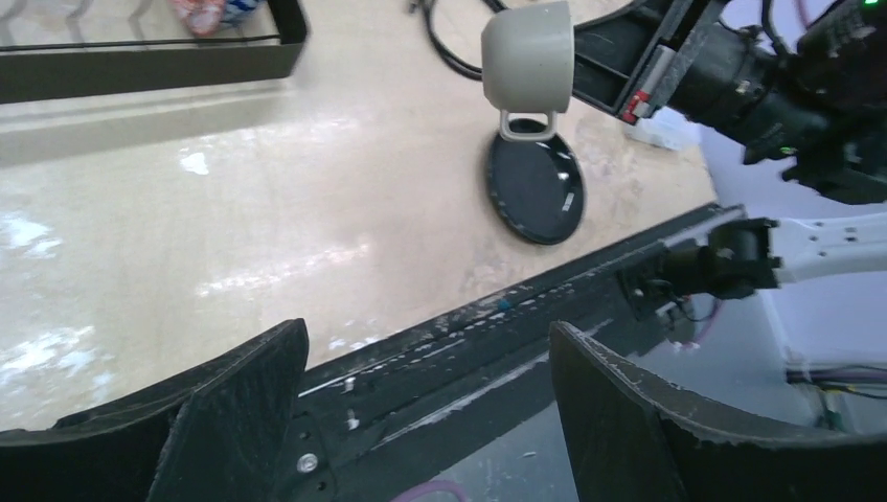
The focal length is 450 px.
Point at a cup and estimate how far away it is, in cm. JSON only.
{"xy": [527, 46], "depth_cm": 26.1}
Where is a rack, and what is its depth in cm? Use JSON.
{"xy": [106, 39], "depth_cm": 32.1}
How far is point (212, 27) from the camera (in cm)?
32.5
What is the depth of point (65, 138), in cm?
30.3
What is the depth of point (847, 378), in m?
0.70
